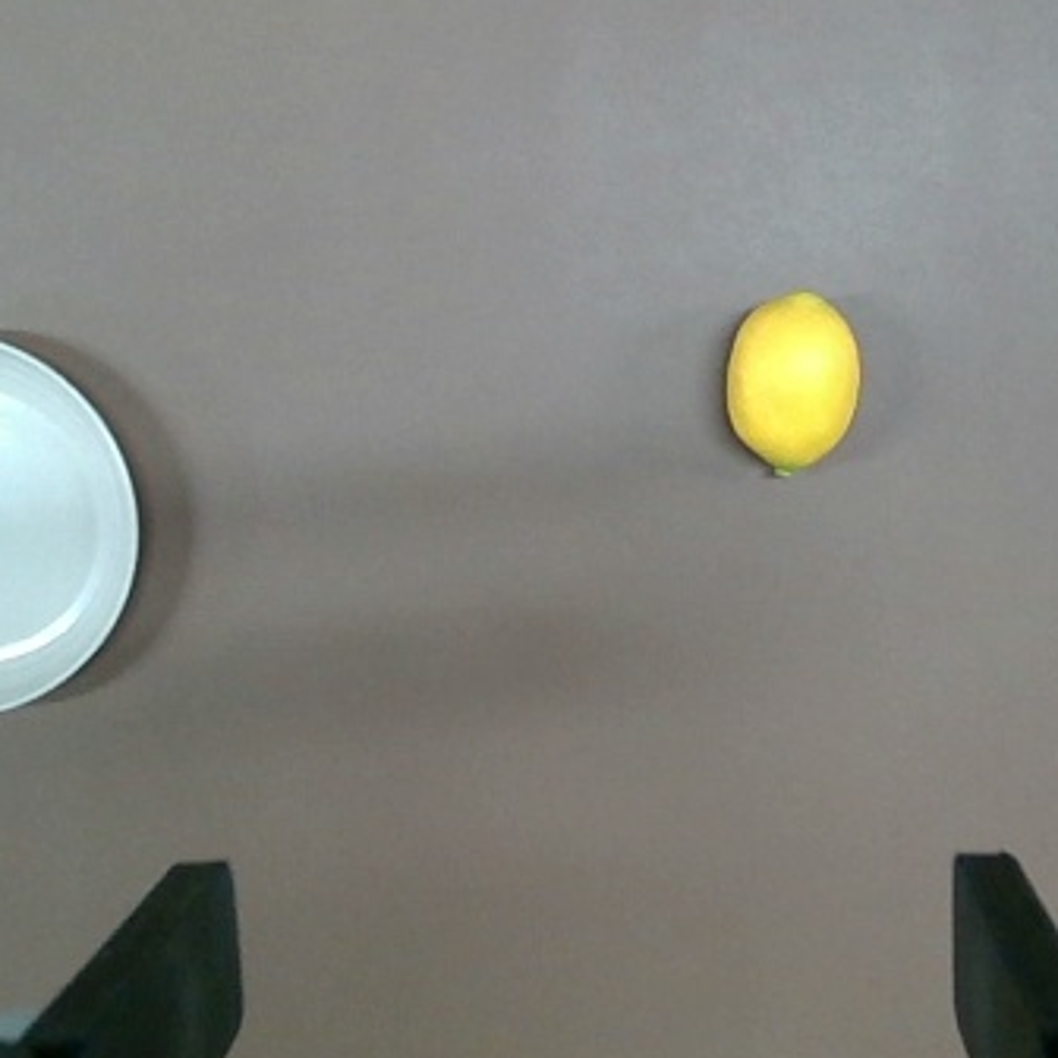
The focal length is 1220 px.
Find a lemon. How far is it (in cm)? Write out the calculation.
Location: (791, 369)
Edge pixels: (793, 294), (793, 470)
Apparent size = 470 - 294 = 176 px
Real size ≈ 8.5 cm
Depth = focal length × real size / apparent size = 1220 × 8.5 / 176 = 58.9 cm
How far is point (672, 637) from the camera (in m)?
0.648
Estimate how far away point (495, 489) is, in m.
0.638
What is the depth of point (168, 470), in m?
0.633
